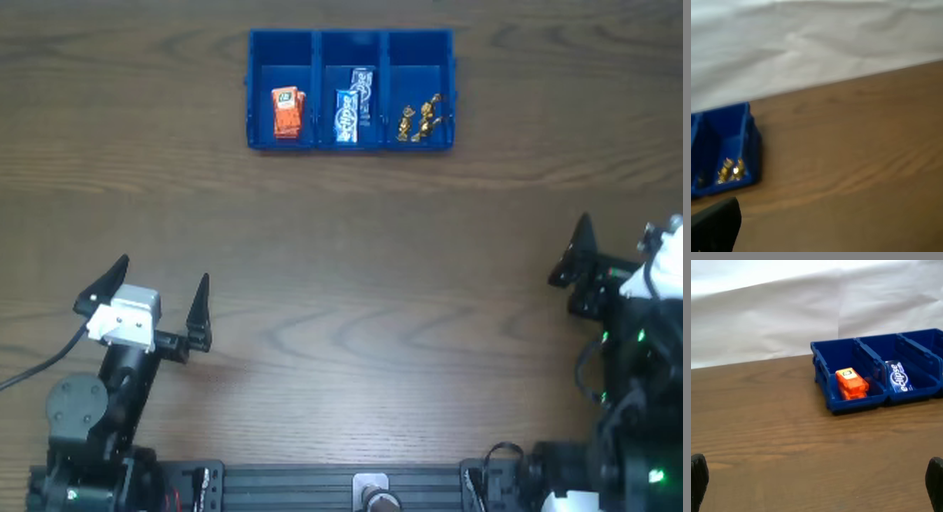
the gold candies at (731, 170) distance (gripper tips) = 16.2 in
